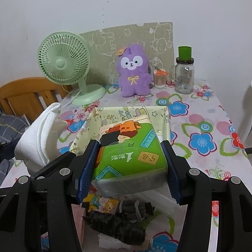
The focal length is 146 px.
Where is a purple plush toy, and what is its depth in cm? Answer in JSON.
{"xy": [134, 74], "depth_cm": 56.8}
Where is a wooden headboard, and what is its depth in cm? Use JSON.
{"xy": [27, 96], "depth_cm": 83.3}
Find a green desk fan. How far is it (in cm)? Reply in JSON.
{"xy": [66, 68], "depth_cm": 47.5}
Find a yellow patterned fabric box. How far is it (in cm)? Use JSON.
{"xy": [116, 115], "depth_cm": 37.9}
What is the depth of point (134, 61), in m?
0.575
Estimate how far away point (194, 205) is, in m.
0.049
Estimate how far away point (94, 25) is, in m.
0.582
